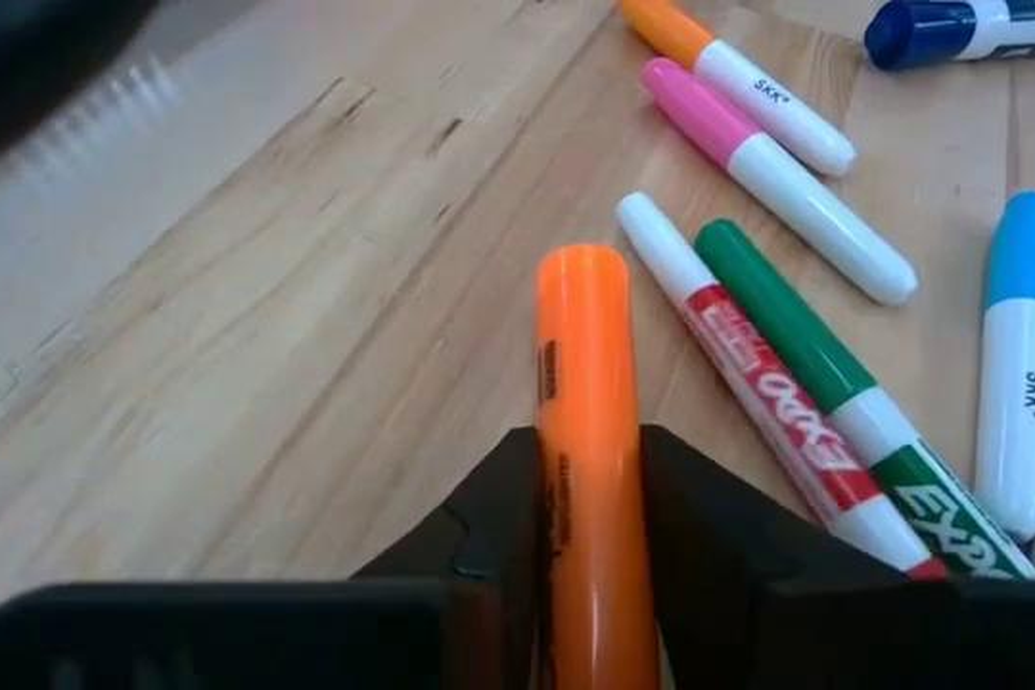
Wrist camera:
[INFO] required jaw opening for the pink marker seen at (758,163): 1.2cm
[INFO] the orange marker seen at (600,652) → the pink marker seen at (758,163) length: 11.4cm
